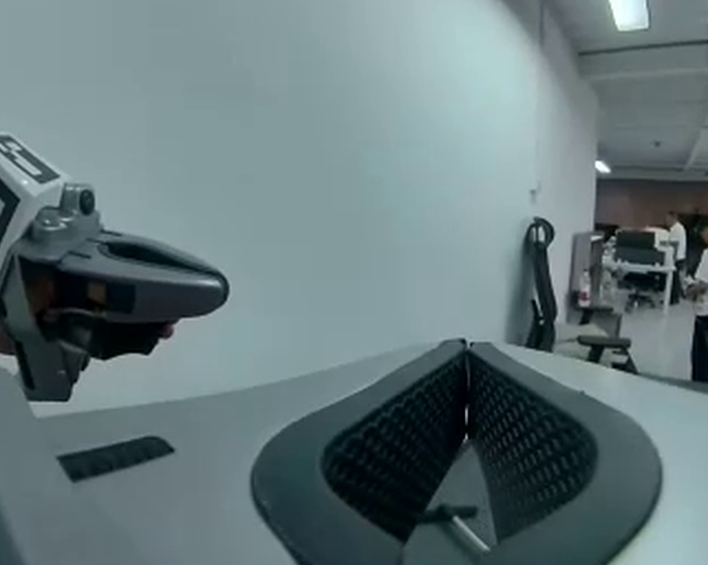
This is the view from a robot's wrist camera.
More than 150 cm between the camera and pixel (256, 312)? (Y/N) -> N
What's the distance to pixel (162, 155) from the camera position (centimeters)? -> about 56.0 cm
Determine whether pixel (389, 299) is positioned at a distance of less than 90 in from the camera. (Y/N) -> Y
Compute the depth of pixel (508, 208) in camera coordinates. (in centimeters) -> about 139.9 cm
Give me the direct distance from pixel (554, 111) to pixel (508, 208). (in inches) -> about 35.3 in
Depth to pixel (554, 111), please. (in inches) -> about 63.0 in
